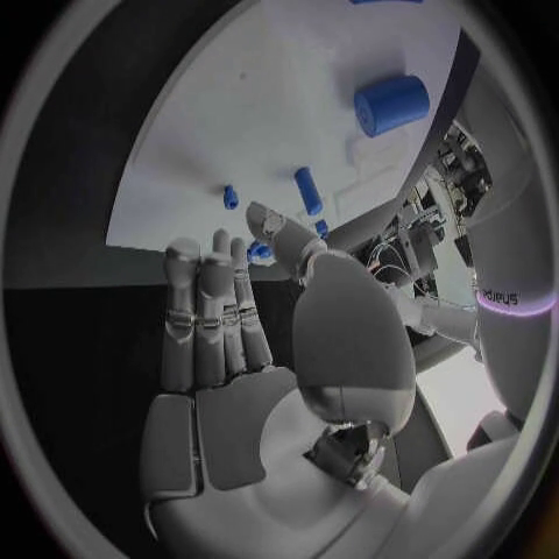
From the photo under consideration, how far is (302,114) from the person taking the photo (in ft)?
0.317

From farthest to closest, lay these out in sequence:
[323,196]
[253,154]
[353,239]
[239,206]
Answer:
1. [353,239]
2. [323,196]
3. [239,206]
4. [253,154]

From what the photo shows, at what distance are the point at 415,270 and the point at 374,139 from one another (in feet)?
4.262

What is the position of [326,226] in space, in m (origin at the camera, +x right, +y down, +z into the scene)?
(0.097, -0.078, 0.281)

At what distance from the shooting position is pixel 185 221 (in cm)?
16.0

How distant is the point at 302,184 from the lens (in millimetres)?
139

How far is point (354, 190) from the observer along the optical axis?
217 mm

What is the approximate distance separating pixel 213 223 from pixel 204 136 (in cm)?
10.8

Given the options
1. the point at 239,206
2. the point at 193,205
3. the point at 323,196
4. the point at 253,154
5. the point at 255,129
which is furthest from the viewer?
the point at 323,196

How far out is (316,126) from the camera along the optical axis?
4.30 inches

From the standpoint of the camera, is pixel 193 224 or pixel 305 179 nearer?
pixel 305 179

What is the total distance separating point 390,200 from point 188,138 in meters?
0.439

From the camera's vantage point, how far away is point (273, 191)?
17.5cm

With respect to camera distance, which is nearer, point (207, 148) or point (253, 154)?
point (207, 148)

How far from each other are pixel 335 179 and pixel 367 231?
17.32 inches

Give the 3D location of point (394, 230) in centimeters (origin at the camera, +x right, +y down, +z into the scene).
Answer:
(98.5, -31.9, 105.5)

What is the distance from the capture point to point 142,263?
0.196 m

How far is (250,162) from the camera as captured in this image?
126 mm

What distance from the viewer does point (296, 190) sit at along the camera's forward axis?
187 millimetres

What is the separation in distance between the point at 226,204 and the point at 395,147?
0.220m

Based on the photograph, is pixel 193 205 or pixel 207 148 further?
pixel 193 205

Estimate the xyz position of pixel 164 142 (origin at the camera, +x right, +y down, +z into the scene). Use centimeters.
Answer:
(-7.4, -7.2, 7.4)
